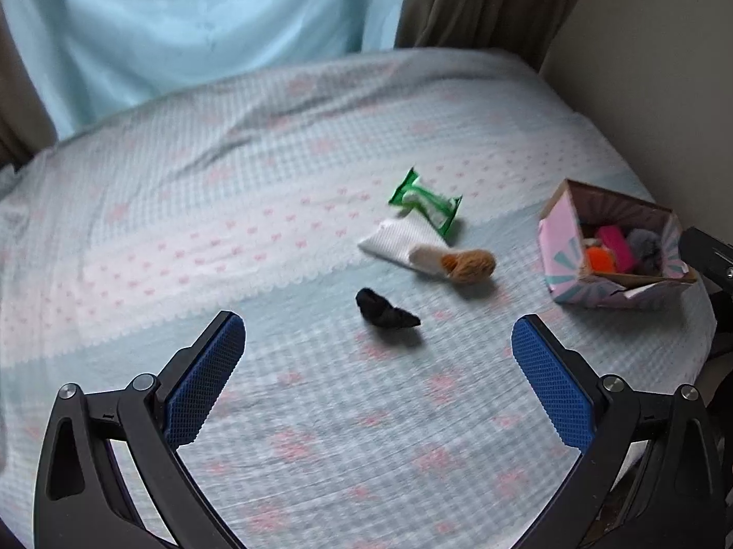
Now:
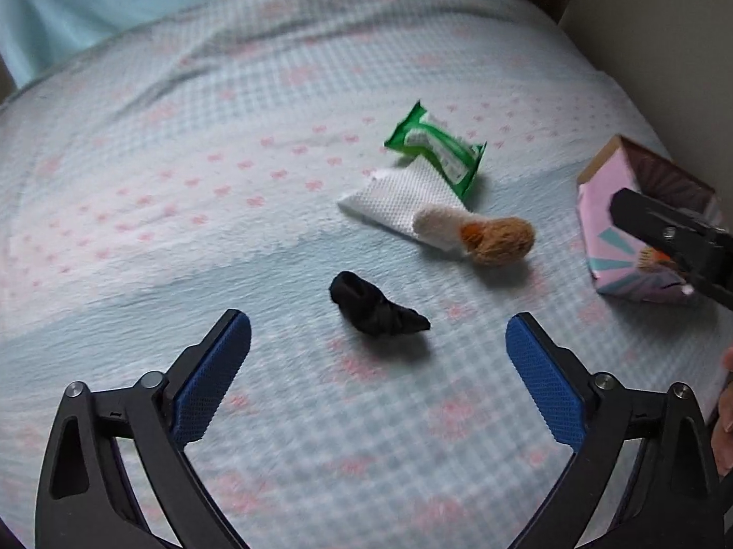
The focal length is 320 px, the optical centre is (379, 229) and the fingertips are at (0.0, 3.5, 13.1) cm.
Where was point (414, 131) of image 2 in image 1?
[408, 192]
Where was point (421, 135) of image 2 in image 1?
[413, 195]
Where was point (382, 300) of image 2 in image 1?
[389, 306]
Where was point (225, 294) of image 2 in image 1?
[283, 306]
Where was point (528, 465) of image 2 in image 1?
[499, 427]
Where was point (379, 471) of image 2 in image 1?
[389, 423]
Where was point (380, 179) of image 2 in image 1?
[386, 227]
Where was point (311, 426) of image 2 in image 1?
[343, 391]
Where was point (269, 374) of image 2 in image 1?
[315, 357]
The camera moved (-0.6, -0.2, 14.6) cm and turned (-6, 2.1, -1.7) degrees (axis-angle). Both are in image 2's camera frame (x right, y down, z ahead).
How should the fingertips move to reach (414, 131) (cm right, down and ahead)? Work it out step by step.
Same point in image 1: (408, 192)
Lens distortion: too large to triangulate
Depth ≈ 32.0 cm
Right of the camera ≈ 3.6 cm
Down from the camera ≈ -10.2 cm
Offset = (right, down, depth) − fingertips = (3.6, -10.2, 32.0) − (0.0, 3.5, 13.1) = (3.6, -13.7, 18.9) cm
Between the fingers? no
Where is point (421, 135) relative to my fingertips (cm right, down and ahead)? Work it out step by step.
Same point in image 1: (413, 195)
Lens distortion: too large to triangulate
Depth ≈ 31.8 cm
Right of the camera ≈ 4.3 cm
Down from the camera ≈ -9.7 cm
Offset = (right, down, depth) − fingertips = (4.3, -9.7, 31.8) − (0.0, 3.5, 13.1) = (4.3, -13.2, 18.7) cm
Between the fingers? no
